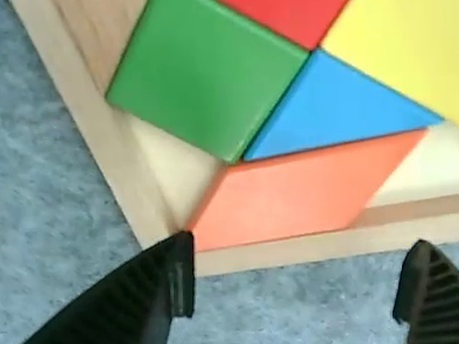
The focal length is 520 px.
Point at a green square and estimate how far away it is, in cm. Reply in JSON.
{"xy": [203, 79], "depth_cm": 12.2}
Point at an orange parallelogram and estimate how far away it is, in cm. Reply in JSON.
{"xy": [291, 197], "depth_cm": 13.7}
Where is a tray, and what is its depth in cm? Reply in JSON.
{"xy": [63, 67], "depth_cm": 12.6}
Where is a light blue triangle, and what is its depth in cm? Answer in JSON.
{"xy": [338, 109], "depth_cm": 12.2}
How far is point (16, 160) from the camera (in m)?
0.152
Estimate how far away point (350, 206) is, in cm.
13.7
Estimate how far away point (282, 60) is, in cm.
11.7
